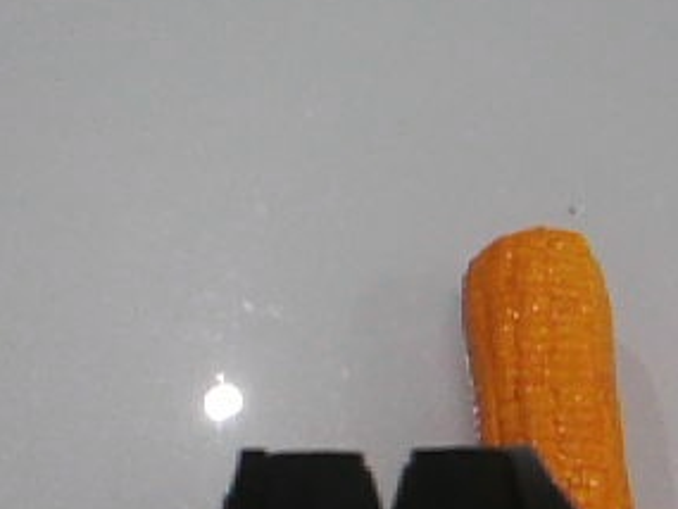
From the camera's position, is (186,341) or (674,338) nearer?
(674,338)

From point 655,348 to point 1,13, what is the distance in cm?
32.5

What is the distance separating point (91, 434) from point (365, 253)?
10.9cm

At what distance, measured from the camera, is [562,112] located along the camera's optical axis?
435mm

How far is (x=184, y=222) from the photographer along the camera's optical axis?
0.43 metres

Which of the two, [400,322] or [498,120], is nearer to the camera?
[400,322]

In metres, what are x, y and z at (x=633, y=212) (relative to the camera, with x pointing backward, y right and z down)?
(-0.402, 0.102, -0.014)

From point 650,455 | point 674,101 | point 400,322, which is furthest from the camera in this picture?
point 674,101

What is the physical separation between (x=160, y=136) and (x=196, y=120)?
0.01 meters

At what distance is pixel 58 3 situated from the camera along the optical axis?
52.3 centimetres

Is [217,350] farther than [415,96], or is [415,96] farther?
[415,96]

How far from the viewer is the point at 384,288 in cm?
39.9

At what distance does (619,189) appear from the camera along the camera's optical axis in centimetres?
40.9

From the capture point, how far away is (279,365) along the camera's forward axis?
387 mm

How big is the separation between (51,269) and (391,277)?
0.409 ft

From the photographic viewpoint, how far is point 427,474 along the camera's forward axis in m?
0.11

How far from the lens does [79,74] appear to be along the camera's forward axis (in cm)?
49.1

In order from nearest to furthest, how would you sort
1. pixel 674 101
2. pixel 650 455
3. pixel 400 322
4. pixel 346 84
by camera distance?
pixel 650 455 < pixel 400 322 < pixel 674 101 < pixel 346 84

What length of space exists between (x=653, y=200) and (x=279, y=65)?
16.2 cm

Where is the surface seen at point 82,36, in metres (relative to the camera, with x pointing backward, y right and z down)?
(-0.506, -0.110, -0.094)

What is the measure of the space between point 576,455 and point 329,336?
0.11 meters

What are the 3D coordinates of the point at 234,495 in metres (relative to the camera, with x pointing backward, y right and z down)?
(-0.112, -0.010, 0.023)

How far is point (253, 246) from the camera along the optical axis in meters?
0.42
